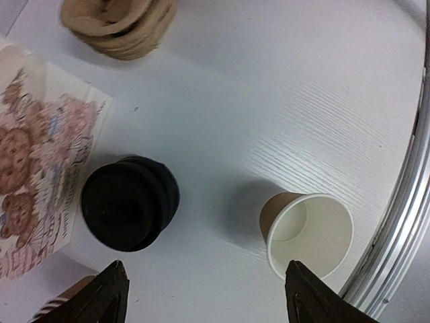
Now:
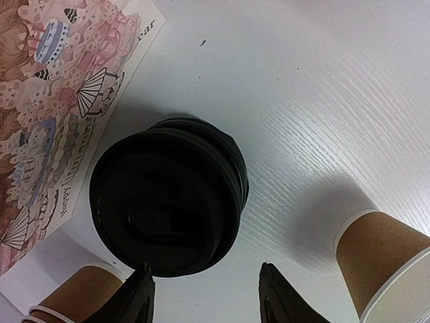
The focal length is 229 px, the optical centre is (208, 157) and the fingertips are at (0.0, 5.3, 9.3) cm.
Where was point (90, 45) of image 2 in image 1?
[71, 123]
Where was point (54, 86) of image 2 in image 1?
[57, 146]
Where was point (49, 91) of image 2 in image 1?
[55, 149]
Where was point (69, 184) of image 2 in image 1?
[67, 210]
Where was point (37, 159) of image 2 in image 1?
[49, 188]
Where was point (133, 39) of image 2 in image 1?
[94, 115]
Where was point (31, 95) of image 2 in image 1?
[46, 151]
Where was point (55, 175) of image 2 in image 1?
[58, 202]
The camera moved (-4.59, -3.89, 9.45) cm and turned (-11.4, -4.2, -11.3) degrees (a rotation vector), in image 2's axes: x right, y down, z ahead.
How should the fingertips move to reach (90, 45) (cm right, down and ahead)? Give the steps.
In image 1: (71, 123)
Lens distortion: too large to triangulate
Estimated depth: about 9.8 cm
Right of the camera: about -6.1 cm
Down from the camera: about -5.8 cm
Offset = (right, down, depth) - fingertips = (-6.1, -5.8, 9.8) - (0.0, 5.3, 9.3) = (-6.1, -11.1, 0.5) cm
Would closing now pinch that exact spot? no
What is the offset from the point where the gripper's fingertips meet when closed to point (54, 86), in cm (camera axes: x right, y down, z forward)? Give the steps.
In image 1: (57, 146)
Lens distortion: too large to triangulate
Estimated depth: about 9.1 cm
Right of the camera: about -7.5 cm
Down from the camera: about -3.5 cm
Offset = (right, down, depth) - fingertips = (-7.5, -3.5, 9.1) - (0.0, 5.3, 9.3) = (-7.5, -8.8, -0.2) cm
Would closing now pinch that exact spot? no
